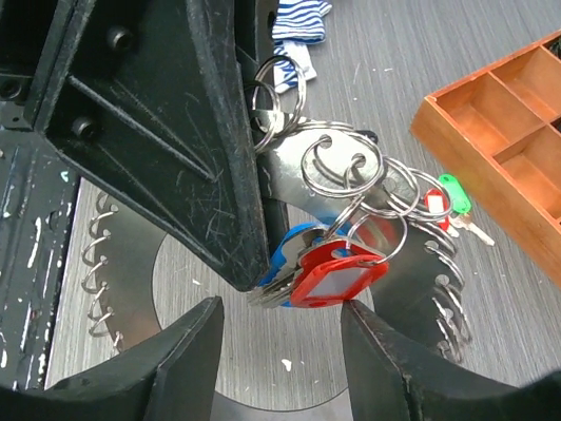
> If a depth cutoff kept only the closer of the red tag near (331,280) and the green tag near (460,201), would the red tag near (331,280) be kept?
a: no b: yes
b
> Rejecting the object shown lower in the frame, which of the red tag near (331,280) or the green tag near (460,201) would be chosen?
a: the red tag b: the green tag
b
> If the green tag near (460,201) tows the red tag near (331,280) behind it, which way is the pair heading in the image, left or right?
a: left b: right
b
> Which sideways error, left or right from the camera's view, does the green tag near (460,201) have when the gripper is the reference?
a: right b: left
a
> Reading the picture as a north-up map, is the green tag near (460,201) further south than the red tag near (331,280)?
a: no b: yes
a
